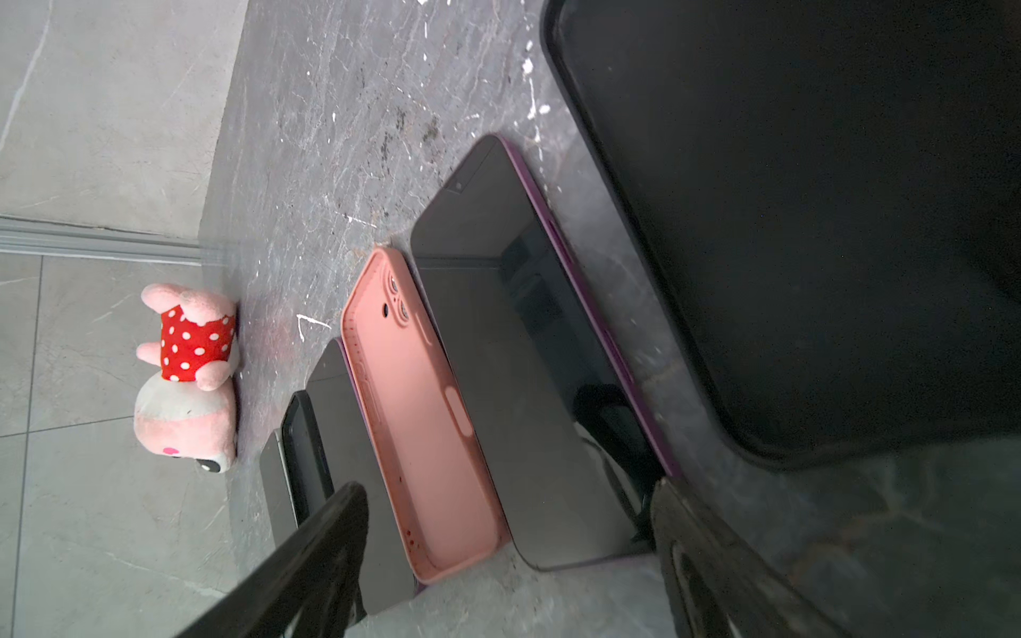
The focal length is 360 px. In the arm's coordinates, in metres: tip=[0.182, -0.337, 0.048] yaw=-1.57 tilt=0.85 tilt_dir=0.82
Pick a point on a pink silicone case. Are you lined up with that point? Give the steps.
Pink silicone case: pixel (419, 397)
Going straight down, the gripper lands at: (583, 463)
Offset right in the picture: about -0.096 m
Offset up in the picture: about 0.011 m
Picture right, in the arm's axes = (cos(yaw), sin(yaw)) = (cos(-1.57), sin(-1.57)) = (0.001, -1.000)
Picture up, in the arm's axes = (-sin(yaw), cos(yaw)) = (1.000, 0.001)
Move = offset right * picture right + offset up * picture up = -0.096 * (0.001, -1.000) + 0.011 * (1.000, 0.001) = (0.011, 0.096) m
Target = tip + move = (0.182, -0.337) + (0.011, 0.096) = (0.193, -0.241) m
Distance to move = sqrt(0.011^2 + 0.096^2) = 0.097 m
Lined up (within 0.02 m)? 0.097 >= 0.02, so no
